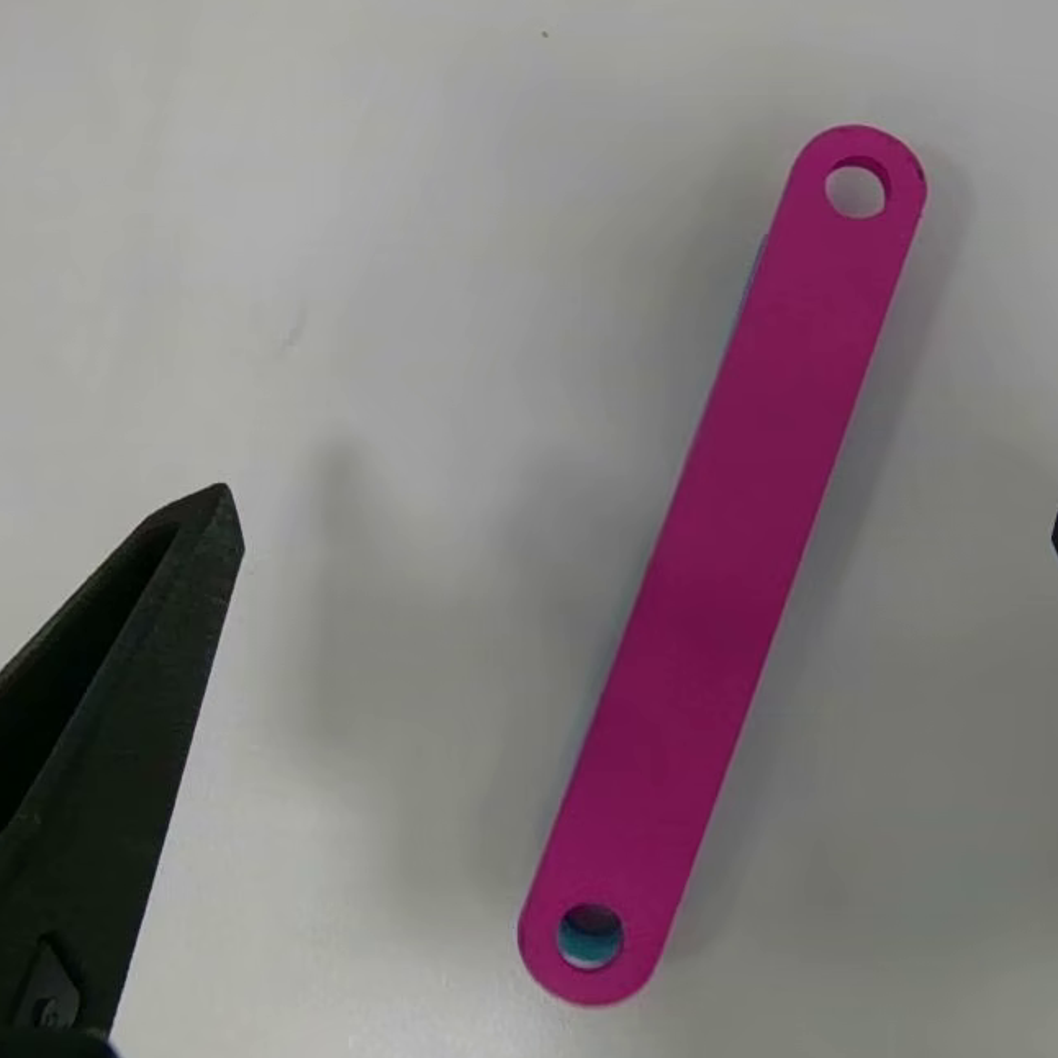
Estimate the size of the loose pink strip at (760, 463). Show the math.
True size ≈ 13.2 cm
Endpoints: (567, 1002), (881, 131)
Size in pixels = √((881 - 567)² + (1002 - 131)²) = 926 px
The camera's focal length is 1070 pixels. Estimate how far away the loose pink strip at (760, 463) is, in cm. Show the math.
Depth = focal length × true size / size in pixels = 1070 × 13.2 / 926 = 15.3 cm
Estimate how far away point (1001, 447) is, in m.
0.164
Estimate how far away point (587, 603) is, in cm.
16.3
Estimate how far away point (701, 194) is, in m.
0.170
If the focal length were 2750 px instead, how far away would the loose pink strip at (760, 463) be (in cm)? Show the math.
Depth = focal length × true size / size in pixels = 2750 × 13.2 / 926 = 39.2 cm
